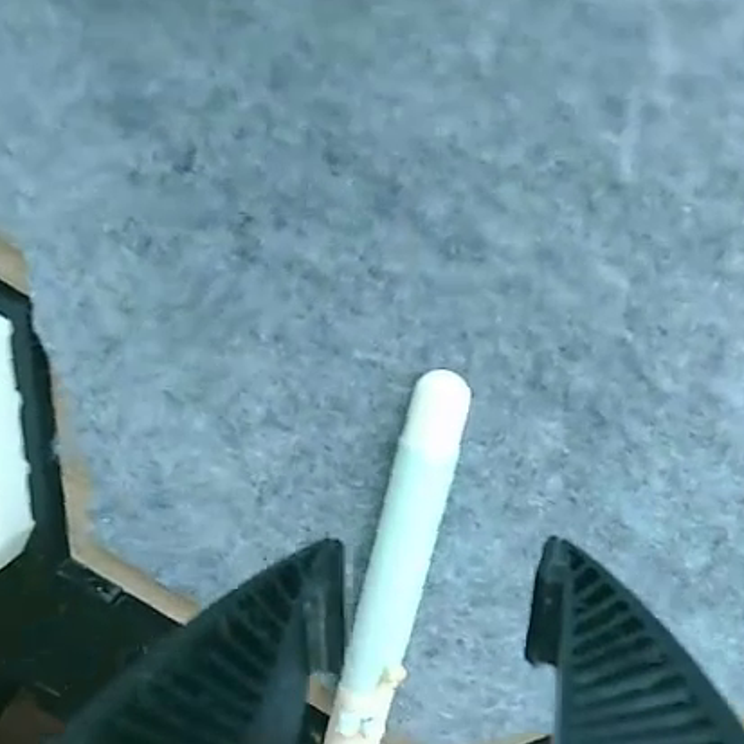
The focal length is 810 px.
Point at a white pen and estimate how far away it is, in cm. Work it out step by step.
Location: (408, 507)
Edges: (359, 605), (415, 619)
Apparent span = sqrt((415 - 359)^2 + (619 - 605)^2) = 58 px
True span ≈ 1.2 cm
Distance from the camera = focal length * true span / apparent span = 810 * 1.2 / 58 = 16.8 cm
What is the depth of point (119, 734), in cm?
8.6
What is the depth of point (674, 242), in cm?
15.1
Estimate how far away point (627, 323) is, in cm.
15.6
